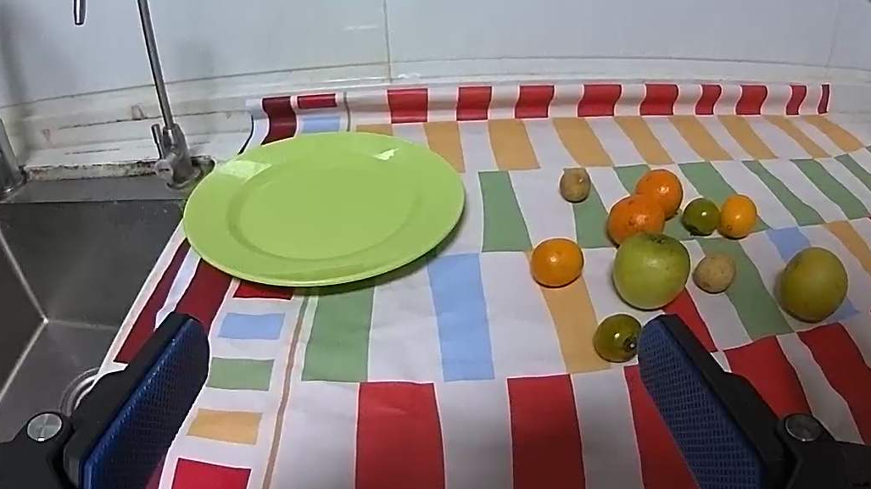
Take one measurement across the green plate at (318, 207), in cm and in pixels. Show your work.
Actual size ≈ 21.7 cm
Edges: (184, 224), (464, 193)
Size in pixels = √((464 - 184)² + (224 - 193)²) = 282 px
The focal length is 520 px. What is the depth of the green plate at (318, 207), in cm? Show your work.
Depth = focal length × actual size / size in pixels = 520 × 21.7 / 282 = 40.0 cm
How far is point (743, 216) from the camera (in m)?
0.345
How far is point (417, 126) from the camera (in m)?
0.549
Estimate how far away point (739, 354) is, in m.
0.260
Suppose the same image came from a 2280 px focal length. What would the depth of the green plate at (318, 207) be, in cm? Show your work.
Depth = focal length × actual size / size in pixels = 2280 × 21.7 / 282 = 175.4 cm
